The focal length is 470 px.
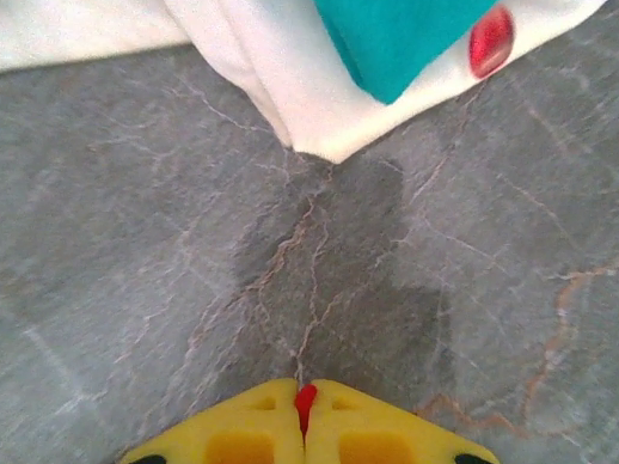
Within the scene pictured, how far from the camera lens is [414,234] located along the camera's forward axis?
0.350ft

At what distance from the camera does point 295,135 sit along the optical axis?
9.4 cm

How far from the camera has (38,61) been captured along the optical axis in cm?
10.8

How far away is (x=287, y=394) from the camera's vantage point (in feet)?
0.275

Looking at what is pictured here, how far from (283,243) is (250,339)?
0.079 feet

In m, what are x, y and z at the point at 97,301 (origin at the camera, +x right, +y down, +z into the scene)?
(-0.051, 0.017, 0.112)

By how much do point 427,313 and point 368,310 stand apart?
1.3cm

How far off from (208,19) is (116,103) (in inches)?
1.25

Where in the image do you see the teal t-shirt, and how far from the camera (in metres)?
[410,4], 0.070 metres

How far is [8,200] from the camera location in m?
0.112

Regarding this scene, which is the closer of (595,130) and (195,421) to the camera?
(195,421)

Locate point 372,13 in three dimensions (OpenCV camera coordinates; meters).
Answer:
(0.010, -0.033, 0.071)

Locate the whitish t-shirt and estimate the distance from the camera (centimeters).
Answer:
(255, 52), 9.1 centimeters

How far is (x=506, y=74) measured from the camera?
0.340 ft

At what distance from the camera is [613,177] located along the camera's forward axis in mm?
103

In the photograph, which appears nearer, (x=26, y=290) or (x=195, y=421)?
(x=195, y=421)

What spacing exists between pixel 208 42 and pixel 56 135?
4.5 cm

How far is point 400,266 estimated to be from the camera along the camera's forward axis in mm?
107
